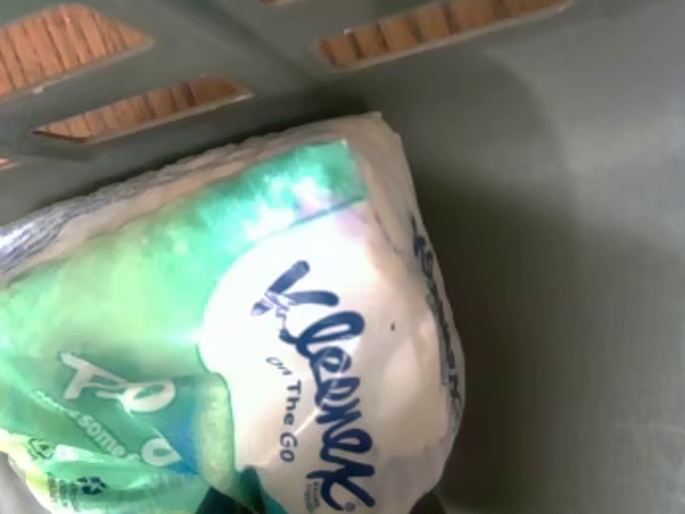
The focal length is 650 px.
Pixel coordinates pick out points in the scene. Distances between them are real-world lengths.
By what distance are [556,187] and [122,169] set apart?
81mm

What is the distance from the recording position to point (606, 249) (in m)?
0.107

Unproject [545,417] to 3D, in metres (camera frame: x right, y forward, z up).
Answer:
(0.035, 0.114, -0.028)

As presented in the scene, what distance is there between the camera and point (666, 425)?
10.8 centimetres

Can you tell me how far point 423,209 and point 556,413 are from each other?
1.67 inches

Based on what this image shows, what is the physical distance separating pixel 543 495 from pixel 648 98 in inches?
2.72

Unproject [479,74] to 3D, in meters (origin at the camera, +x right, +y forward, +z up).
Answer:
(0.023, 0.110, 0.030)

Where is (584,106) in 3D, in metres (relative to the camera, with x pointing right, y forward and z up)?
(0.038, 0.105, 0.024)

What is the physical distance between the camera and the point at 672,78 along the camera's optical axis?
102 millimetres

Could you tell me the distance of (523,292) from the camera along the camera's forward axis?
112 millimetres

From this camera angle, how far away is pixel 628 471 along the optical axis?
11.1 centimetres

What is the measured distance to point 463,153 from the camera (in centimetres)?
11.2

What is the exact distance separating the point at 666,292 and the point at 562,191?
23mm

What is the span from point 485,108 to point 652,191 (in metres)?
0.029

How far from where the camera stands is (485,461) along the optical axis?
0.119m

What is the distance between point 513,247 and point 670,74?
0.035 metres

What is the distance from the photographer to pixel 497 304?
0.114 metres

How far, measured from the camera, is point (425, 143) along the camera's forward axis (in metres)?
0.113
